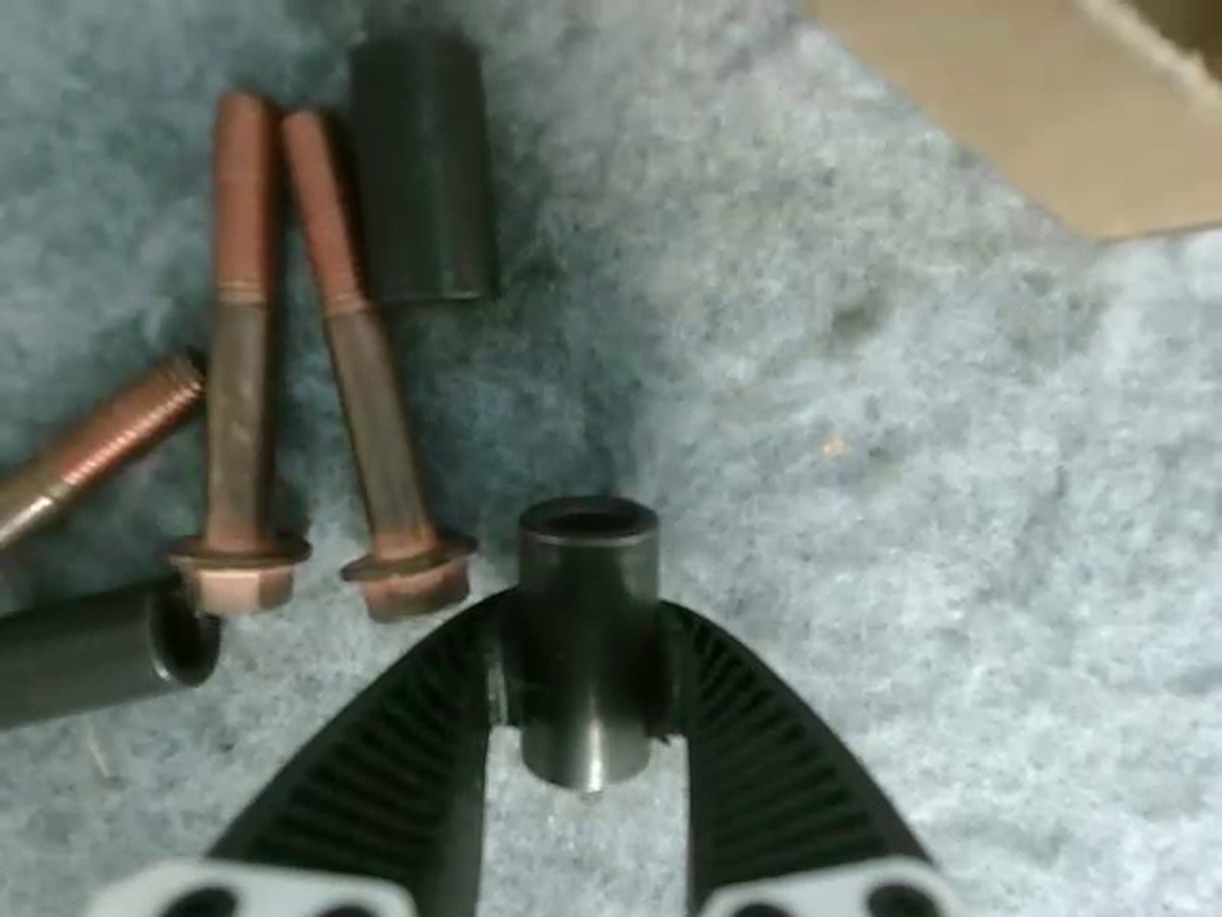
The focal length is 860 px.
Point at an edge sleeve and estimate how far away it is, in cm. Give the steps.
Pixel: (86, 656)
Opposite edges: (91, 597), (117, 704)
Size in the image = sqrt((117 - 91)**2 + (704 - 597)**2) = 110 px
Real size ~ 1.7 cm
Distance from the camera = focal length * real size / size in the image = 860 * 1.7 / 110 = 13.3 cm
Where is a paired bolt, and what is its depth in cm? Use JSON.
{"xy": [239, 423], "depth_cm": 12.6}
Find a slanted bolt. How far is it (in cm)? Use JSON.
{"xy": [105, 446], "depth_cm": 13.1}
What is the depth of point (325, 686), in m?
0.14
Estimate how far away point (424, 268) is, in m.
0.12
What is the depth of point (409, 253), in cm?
11.9
